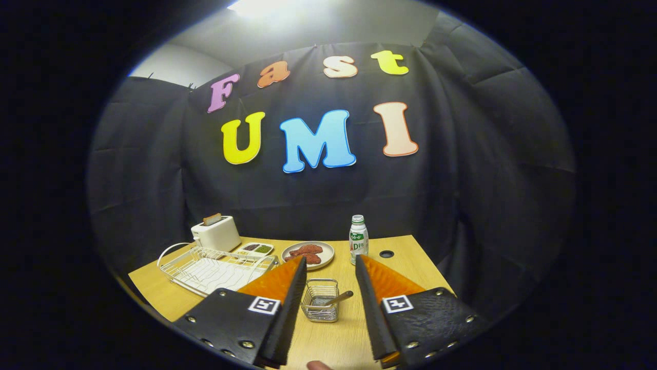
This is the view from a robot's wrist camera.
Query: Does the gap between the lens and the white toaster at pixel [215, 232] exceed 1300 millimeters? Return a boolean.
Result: False
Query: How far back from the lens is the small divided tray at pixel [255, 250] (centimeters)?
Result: 62.9 centimeters.
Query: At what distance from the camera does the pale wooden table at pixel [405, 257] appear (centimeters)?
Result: 50.1 centimeters from the camera.
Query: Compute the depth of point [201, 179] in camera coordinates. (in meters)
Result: Looks like 0.821 meters.
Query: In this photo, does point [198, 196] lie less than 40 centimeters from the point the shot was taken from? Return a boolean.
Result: False
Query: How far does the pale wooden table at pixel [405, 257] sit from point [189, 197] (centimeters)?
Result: Somewhere around 128.8 centimeters.
